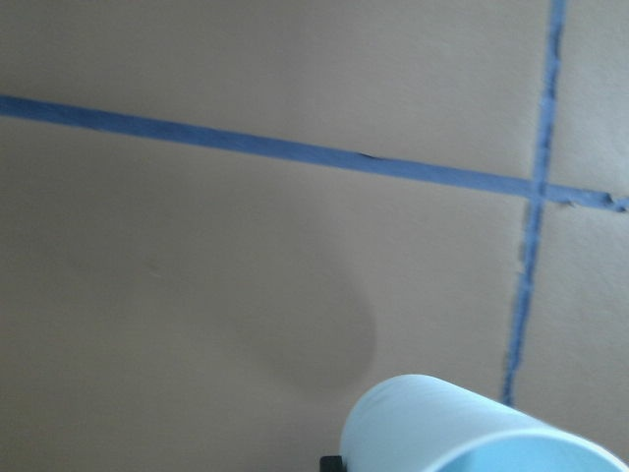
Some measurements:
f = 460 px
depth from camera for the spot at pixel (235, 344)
22.7 centimeters.
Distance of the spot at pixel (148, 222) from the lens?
22.2 centimeters.
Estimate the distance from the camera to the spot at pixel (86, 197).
21.8 centimeters.
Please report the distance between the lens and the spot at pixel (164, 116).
22.3 centimeters.
